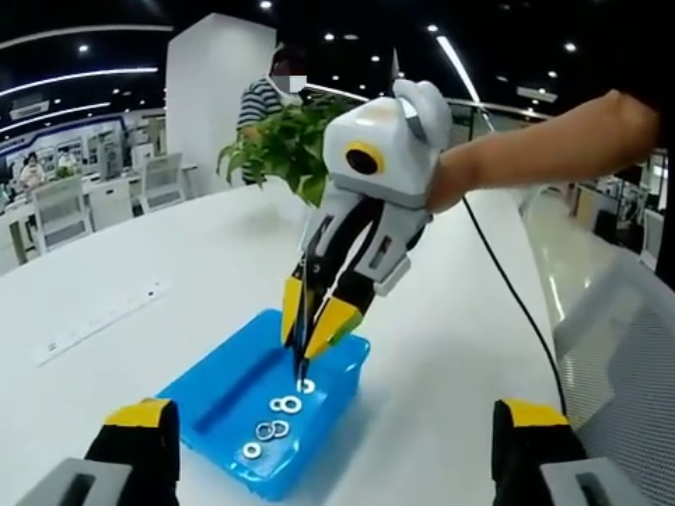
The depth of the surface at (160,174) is 2.339 m.
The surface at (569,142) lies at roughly 0.194 m from the camera.
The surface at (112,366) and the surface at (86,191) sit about 2.276 m from each other.
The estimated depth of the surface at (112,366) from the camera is 0.261 m.
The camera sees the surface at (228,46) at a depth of 2.633 m.
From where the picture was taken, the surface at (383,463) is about 0.193 m away.
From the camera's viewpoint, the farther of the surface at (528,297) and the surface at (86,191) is the surface at (86,191).
